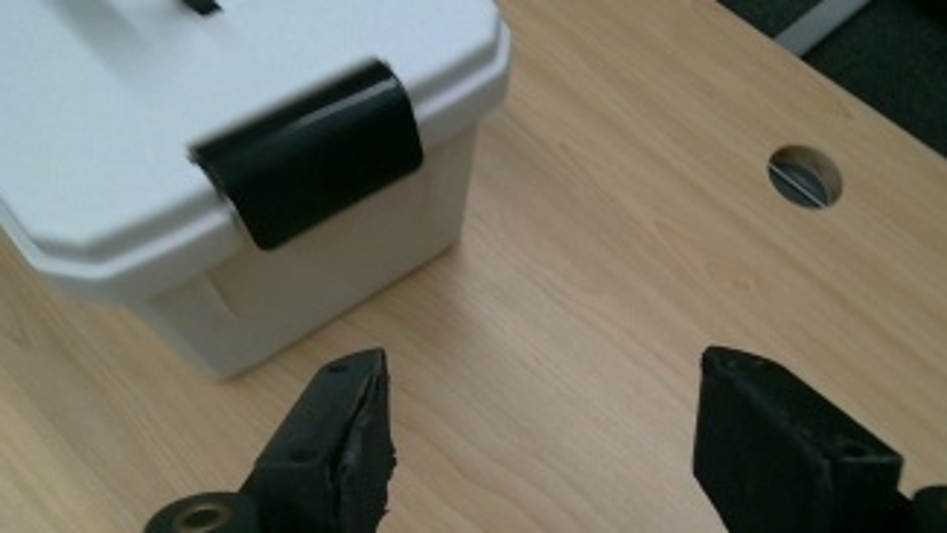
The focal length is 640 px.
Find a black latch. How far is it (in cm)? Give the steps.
Pixel: (330, 147)
Edges: (230, 199), (410, 109)
Span in pixels = √((410 − 230)² + (199 − 109)²) = 201 px
True span ≈ 6.5 cm
Depth = focal length × true span / span in pixels = 640 × 6.5 / 201 = 20.7 cm
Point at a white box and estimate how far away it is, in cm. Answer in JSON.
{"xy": [77, 91], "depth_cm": 19.5}
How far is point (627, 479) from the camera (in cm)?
31.3
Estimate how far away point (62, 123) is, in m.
0.190
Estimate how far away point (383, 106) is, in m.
0.205
